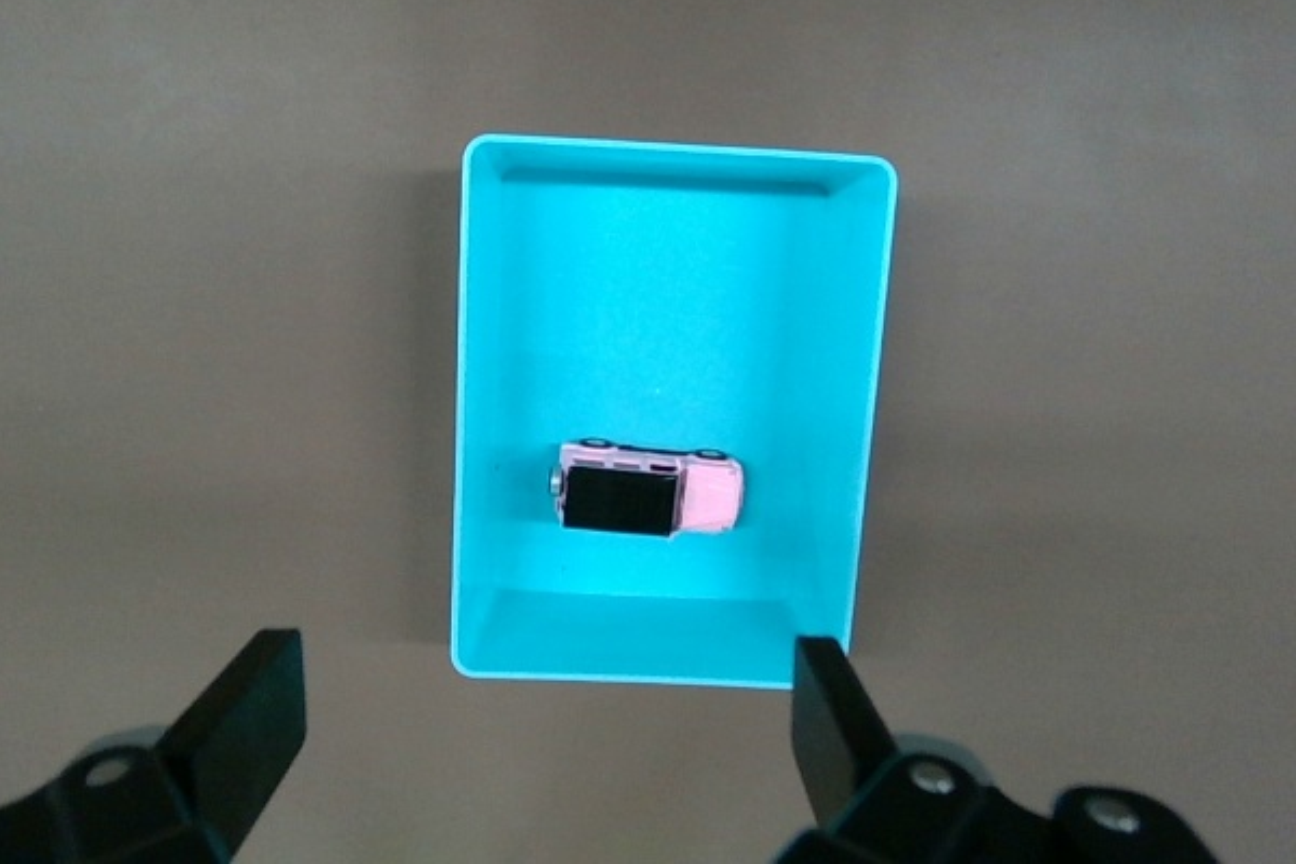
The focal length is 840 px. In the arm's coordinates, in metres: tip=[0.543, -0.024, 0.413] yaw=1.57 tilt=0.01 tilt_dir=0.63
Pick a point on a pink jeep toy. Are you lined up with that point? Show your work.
Pink jeep toy: pixel (612, 487)
Spot straight below the gripper: (584, 361)
Offset right in the picture ≈ 0.017 m
Offset up in the picture ≈ -0.074 m
Picture right, in the arm's axes = (cos(yaw), sin(yaw)) = (cos(1.57), sin(1.57)) = (0.001, 1.000)
Picture up, in the arm's axes = (-sin(yaw), cos(yaw)) = (-1.000, 0.001)
Move = offset right × picture right + offset up × picture up = 0.017 × (0.001, 1.000) + (-0.074) × (-1.000, 0.001) = (0.074, 0.017) m
Target = tip + move = (0.543, -0.024) + (0.074, 0.017) = (0.617, -0.007) m
Length of the move = √(0.074² + 0.017²) = 0.076 m
Lined up (within 0.02 m)? 0.076 ≥ 0.02, so no
